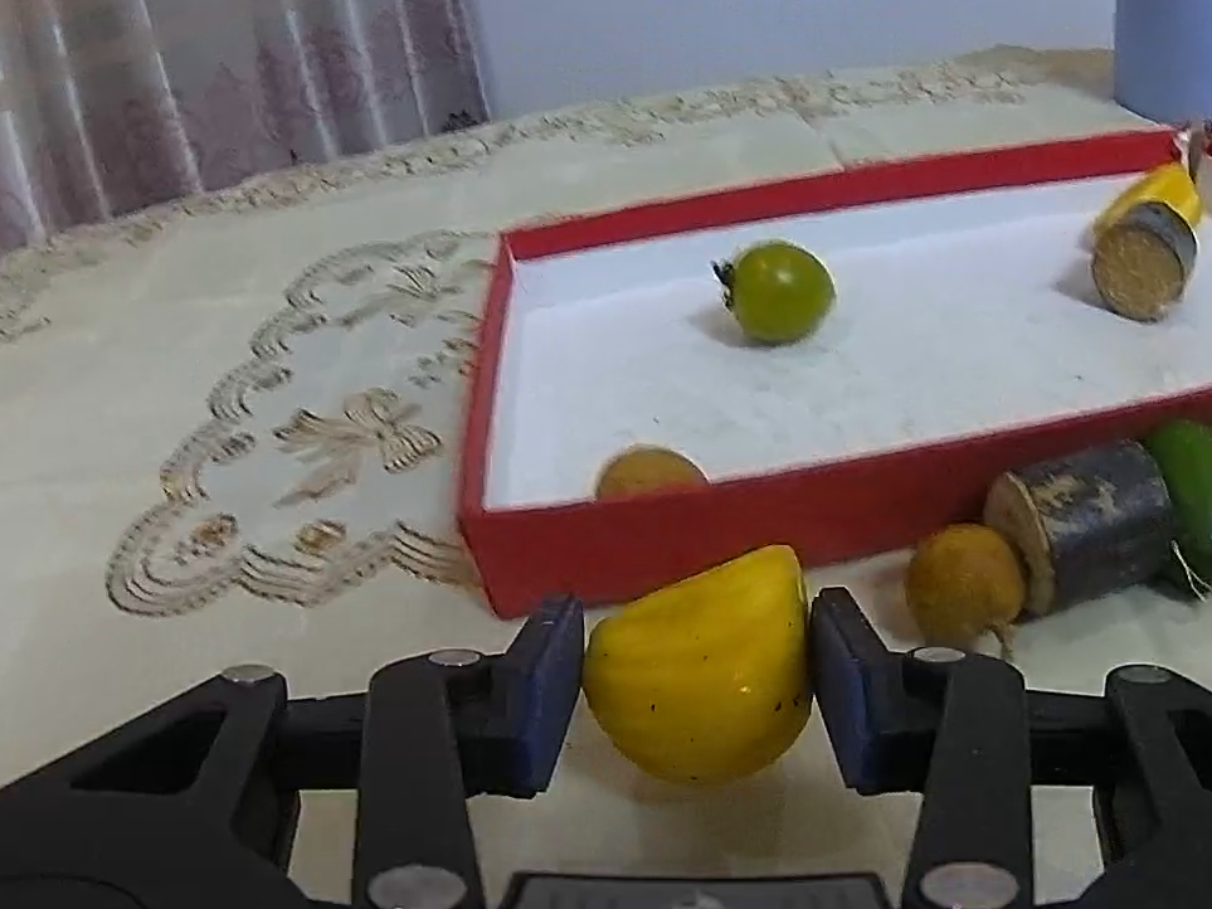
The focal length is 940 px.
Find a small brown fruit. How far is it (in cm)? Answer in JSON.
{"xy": [648, 467], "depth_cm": 23.0}
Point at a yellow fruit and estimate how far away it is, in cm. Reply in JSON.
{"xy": [696, 662], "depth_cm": 12.5}
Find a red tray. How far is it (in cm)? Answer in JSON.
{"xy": [666, 525], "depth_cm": 21.5}
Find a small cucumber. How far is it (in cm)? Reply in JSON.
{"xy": [1201, 499], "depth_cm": 19.6}
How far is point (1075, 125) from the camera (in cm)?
51.9
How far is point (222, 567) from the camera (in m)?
0.260
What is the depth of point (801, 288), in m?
0.312
